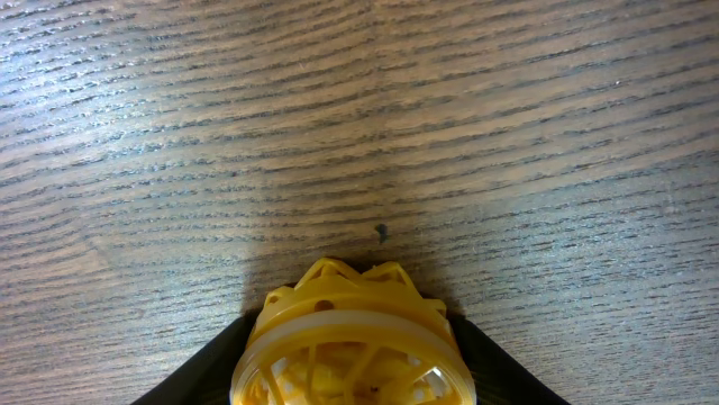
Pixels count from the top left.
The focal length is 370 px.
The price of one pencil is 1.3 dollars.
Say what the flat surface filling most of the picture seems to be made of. Wood, or a wood-look material
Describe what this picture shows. A rounded yellow openwork object, seemingly plastic, sits at the bottom edge between dark parts, over a brown surface with a wood grain pattern.
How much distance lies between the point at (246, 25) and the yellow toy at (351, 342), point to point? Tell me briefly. Estimated: 6.4 centimeters.
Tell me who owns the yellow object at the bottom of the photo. I can't tell who owns it from the photo.
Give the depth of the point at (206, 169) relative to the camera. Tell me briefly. About 8.0 centimeters.
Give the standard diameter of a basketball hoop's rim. A standard basketball rim is 18 inches (about 46 cm) in diameter.
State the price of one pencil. One pencil costs 1.3 dollars.
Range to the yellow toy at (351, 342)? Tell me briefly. The yellow toy at (351, 342) sits about 6.9 centimeters away.
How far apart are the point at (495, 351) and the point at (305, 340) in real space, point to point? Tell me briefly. I'd say 3.8 centimeters.
